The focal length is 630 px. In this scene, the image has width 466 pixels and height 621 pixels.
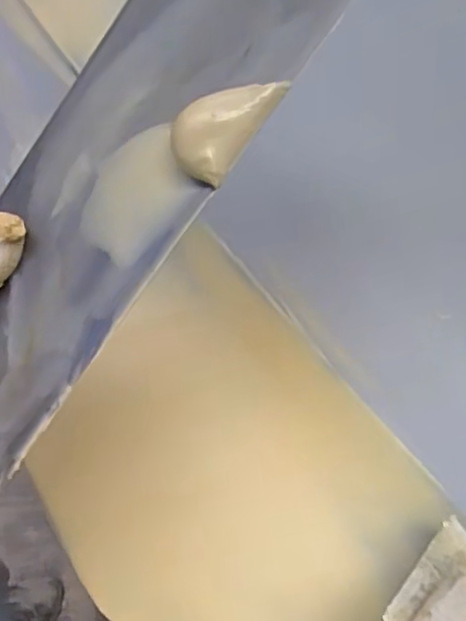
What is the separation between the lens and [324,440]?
0.404 metres

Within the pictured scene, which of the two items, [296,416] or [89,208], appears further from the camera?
[296,416]

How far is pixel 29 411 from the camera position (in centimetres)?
26.8

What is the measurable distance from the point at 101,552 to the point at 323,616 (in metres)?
0.149

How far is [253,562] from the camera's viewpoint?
39.2 centimetres

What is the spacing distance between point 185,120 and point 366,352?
357 millimetres

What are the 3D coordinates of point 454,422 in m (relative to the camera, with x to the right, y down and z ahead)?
(0.200, 0.105, 0.560)

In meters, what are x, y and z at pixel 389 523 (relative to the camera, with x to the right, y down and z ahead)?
(0.098, 0.136, 0.380)

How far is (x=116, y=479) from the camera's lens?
1.351ft

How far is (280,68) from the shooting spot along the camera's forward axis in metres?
0.256

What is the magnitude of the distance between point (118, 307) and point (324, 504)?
8.42 inches

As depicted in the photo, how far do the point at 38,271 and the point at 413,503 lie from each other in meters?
0.258

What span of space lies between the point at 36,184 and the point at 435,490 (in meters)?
0.282

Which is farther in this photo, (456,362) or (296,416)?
(456,362)

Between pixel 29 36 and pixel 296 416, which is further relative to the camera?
pixel 29 36

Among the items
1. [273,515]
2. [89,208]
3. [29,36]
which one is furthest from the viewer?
[29,36]

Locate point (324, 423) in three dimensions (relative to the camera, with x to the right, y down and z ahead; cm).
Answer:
(6.0, 7.7, 40.5)

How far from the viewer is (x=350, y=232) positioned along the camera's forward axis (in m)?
0.515

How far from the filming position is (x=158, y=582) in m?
0.392

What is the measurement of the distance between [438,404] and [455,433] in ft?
0.101

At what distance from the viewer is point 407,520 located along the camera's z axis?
377 mm

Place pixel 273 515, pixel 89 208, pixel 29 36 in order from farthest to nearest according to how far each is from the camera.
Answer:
pixel 29 36 > pixel 273 515 > pixel 89 208

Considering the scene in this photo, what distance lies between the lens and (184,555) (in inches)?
15.69
